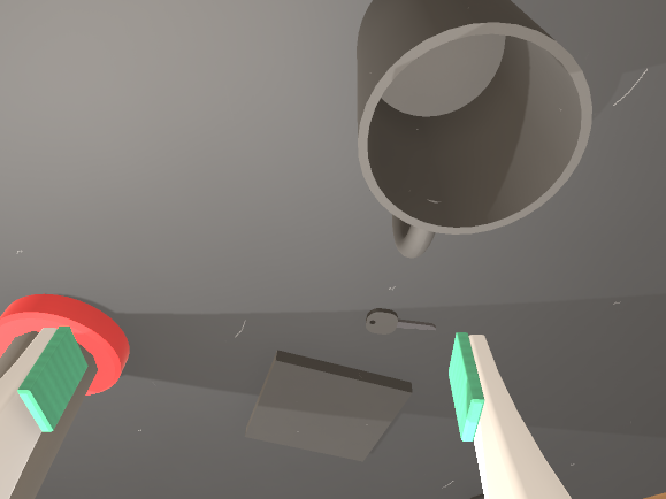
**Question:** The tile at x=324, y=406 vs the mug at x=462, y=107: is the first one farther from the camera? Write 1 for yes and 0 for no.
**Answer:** 1

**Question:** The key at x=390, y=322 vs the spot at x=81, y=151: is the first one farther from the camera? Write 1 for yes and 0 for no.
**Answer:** 1

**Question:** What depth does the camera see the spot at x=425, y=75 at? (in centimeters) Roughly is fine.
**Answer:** 23 centimeters

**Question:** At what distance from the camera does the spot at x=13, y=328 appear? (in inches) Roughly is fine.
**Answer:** 13 inches

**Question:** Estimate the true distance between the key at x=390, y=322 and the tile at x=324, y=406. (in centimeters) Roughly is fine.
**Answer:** 10 centimeters

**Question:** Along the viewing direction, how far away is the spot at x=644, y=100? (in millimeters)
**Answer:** 242 millimeters

